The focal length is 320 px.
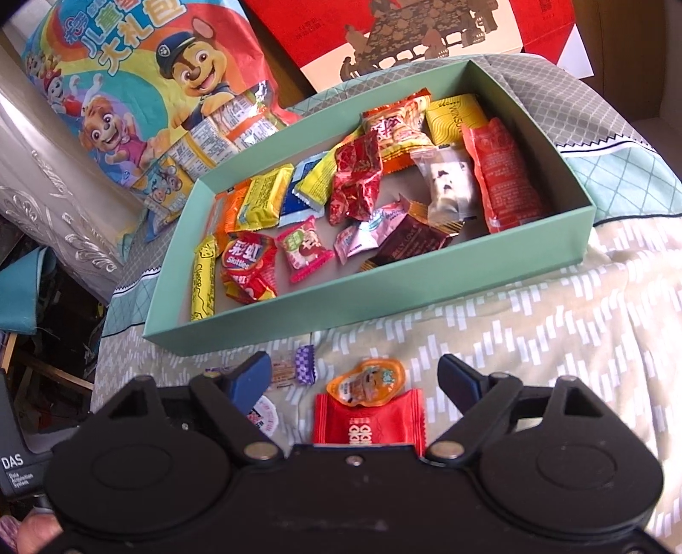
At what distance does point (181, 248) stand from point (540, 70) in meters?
0.51

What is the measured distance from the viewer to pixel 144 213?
57.1 centimetres

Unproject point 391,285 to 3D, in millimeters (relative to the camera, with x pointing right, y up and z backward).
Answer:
(23, -2, -190)

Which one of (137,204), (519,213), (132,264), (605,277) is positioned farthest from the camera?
(137,204)

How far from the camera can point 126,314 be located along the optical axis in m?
0.43

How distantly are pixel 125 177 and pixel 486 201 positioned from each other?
53.9cm

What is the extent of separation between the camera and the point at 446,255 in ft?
0.54

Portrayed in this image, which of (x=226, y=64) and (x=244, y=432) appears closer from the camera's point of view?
(x=244, y=432)

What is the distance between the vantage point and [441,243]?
0.22 metres

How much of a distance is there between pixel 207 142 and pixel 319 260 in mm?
282

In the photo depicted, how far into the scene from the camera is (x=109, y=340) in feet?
1.41

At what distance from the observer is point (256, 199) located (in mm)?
343

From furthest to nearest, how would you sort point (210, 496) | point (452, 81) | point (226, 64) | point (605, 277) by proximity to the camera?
point (226, 64)
point (452, 81)
point (605, 277)
point (210, 496)

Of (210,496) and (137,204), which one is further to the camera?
(137,204)

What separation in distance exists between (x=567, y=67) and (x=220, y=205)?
0.68 metres

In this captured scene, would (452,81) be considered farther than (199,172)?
No

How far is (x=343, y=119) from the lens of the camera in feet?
1.09

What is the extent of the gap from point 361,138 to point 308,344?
18.9cm

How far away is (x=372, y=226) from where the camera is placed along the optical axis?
254 mm

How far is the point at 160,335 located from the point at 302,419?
15.6 cm

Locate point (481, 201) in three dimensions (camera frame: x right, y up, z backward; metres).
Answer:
(0.097, 0.060, -0.222)

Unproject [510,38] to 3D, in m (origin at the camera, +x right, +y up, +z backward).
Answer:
(0.254, 0.390, -0.349)

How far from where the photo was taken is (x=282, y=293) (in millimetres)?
274
